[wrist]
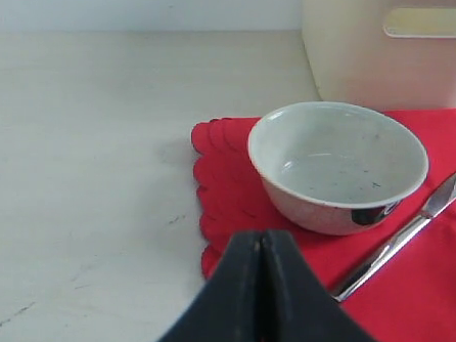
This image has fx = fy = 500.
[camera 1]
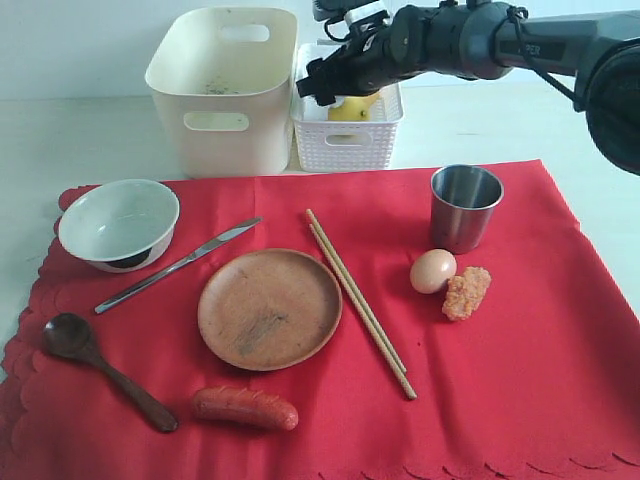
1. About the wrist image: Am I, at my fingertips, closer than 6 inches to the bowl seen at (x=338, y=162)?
No
